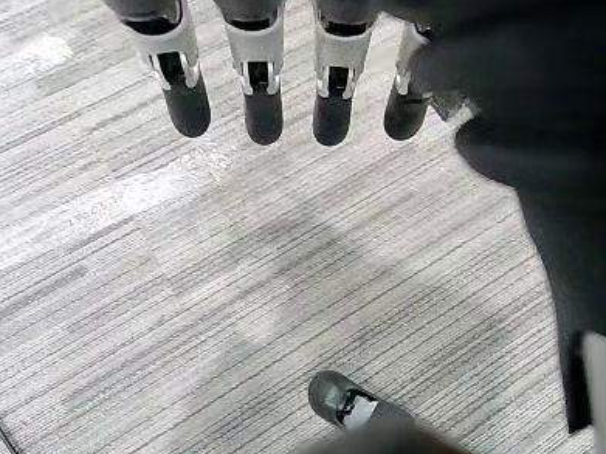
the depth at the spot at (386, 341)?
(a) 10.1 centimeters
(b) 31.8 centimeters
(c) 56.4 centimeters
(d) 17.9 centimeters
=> c
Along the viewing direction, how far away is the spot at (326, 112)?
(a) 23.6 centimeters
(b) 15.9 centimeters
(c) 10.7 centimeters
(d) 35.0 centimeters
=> b
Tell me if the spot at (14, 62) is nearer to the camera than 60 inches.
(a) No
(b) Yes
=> b
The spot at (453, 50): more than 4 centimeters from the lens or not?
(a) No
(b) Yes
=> b
